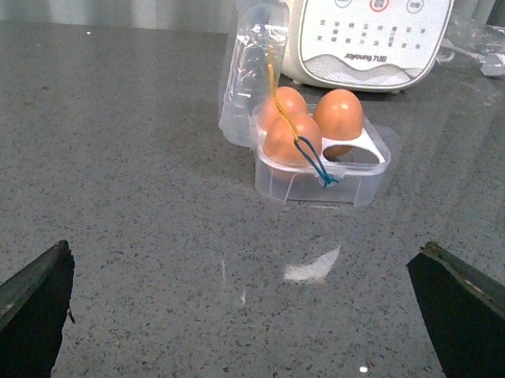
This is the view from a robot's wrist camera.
Query: Sideways adjustment for the egg at column 292, row 101 (centimetres)? Tell me briefly.
Result: Around 6.1 cm right.
Query: depth of the egg at column 292, row 101
Answer in centimetres. Tell me briefly.
Result: Estimated at 33.1 cm.
